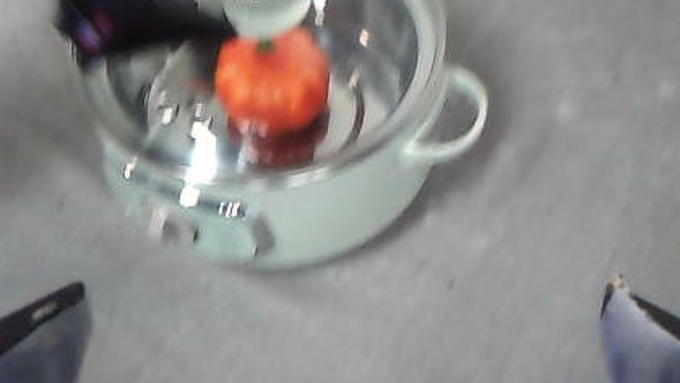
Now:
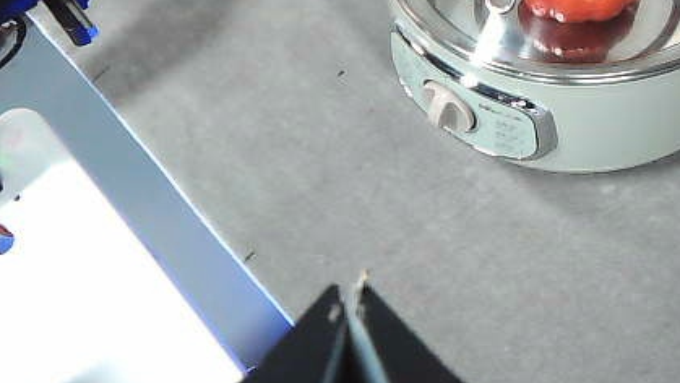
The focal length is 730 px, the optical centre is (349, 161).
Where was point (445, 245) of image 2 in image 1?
[190, 358]
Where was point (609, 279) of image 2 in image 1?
[343, 357]
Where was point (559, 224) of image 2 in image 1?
[293, 315]
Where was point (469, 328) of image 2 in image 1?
out of view
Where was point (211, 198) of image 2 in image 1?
out of view
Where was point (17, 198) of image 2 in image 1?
out of view
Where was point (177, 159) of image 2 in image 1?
out of view
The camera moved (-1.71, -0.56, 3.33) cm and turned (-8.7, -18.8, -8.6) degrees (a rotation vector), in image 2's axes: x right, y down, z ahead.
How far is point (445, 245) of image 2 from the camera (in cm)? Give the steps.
Same point in image 1: (190, 358)
Lens distortion: small
With the camera's turn undone = (190, 358) rotated by (8.7, 18.8, 8.6) degrees = (415, 233)
Parallax in x = 415 - 445 = -30 px
Pixels from centre = 415 - 349 = 66 px
Depth = (focal length * move right - pixels from centre * move ahead) / parallax = (730 * (-1.71) - 66 * 3.33) / (-30) = (-1248.3 - 219.78) / (-30) = -1468.08 / (-30) = 48.9 cm
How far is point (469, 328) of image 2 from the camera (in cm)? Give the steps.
Same point in image 1: out of view, so can't triangulate
Estimated depth: about 46.9 cm
